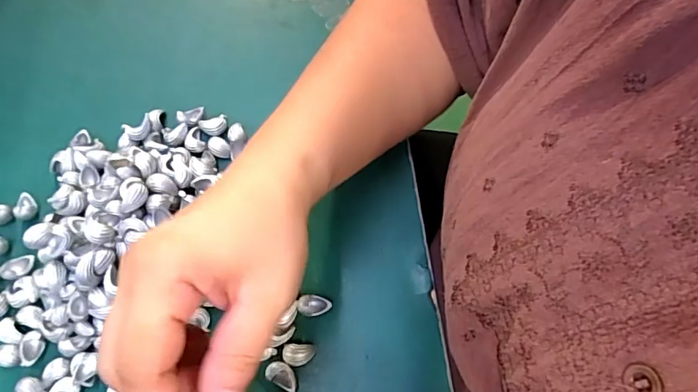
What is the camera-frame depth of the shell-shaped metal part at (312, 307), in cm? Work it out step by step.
Edge pixels: (297, 305), (332, 305)
True size across the line of sight ~ 2.1 cm
Apparent size = 332 - 297 = 35 px
Focal length ~ 470 px
Depth = focal length * true size / apparent size = 470 * 2.1 / 35 = 28.2 cm
